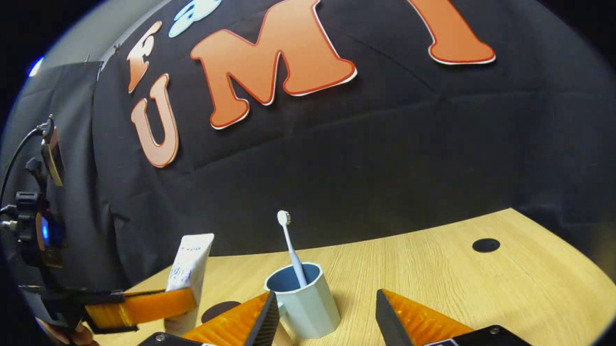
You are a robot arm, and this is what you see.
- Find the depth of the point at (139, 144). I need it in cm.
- Roughly 63.3 centimetres
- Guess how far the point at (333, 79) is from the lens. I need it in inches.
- Roughly 15.8 inches
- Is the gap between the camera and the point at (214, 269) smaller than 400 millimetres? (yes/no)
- No
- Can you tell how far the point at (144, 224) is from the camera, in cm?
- Roughly 64.7 centimetres
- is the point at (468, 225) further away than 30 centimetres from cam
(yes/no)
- Yes
